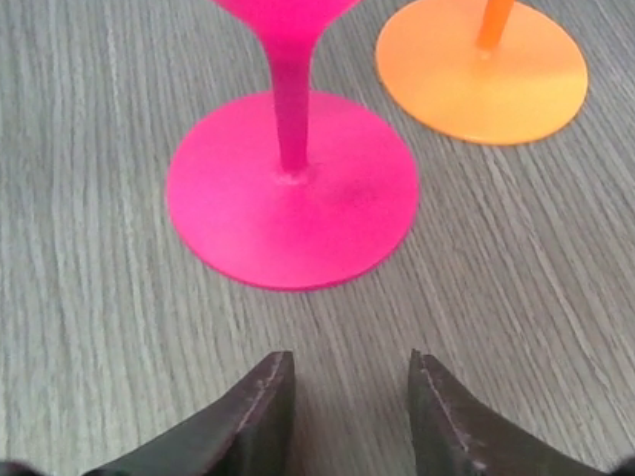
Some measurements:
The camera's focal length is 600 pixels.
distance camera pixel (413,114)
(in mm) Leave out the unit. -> 201
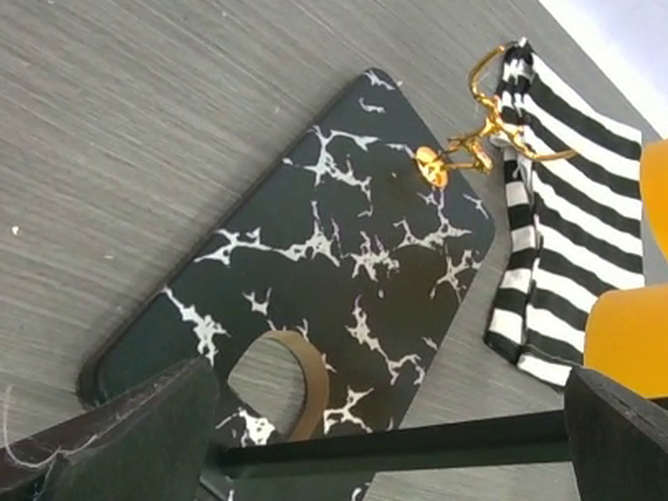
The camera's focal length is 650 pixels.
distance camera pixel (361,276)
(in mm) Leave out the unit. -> 349
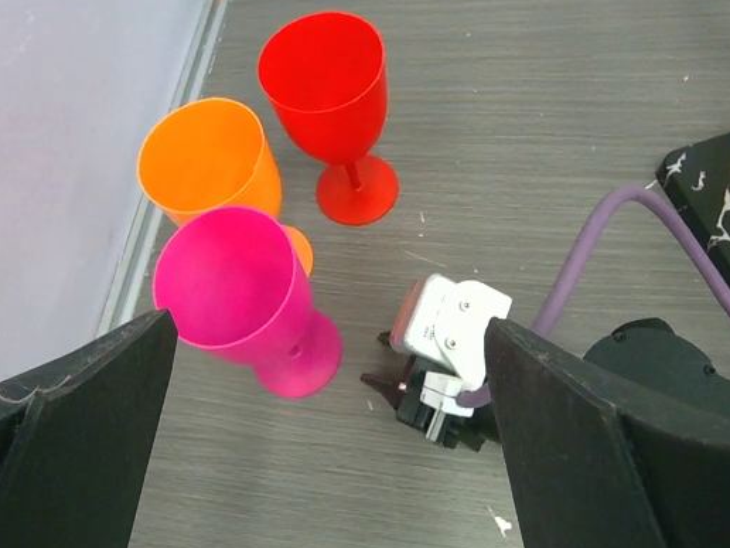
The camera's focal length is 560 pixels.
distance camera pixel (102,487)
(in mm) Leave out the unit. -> 103
